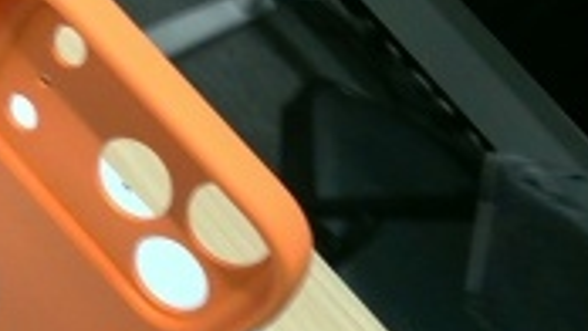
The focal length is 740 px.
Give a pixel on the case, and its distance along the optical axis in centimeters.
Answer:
(109, 255), 14.1 centimeters

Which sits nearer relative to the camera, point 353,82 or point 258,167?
point 258,167

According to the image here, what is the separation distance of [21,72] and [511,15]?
1.62 m

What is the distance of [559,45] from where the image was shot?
162.4 centimetres

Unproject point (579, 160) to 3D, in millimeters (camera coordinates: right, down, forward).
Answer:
(534, -11, 1521)

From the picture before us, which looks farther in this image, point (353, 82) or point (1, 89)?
point (353, 82)

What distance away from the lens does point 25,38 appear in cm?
12.5

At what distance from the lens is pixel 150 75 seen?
11.3cm

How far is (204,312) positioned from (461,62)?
1.46m

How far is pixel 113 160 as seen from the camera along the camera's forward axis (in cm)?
32.0

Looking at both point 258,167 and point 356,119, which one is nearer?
point 258,167

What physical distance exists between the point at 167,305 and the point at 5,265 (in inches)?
1.50

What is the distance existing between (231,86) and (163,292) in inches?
49.59

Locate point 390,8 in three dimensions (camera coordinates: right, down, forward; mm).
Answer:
(188, -322, 1550)

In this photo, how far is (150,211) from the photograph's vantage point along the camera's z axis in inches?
12.40

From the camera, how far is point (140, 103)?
11.5cm

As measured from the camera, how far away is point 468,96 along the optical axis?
5.113 feet

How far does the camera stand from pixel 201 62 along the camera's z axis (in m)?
1.51
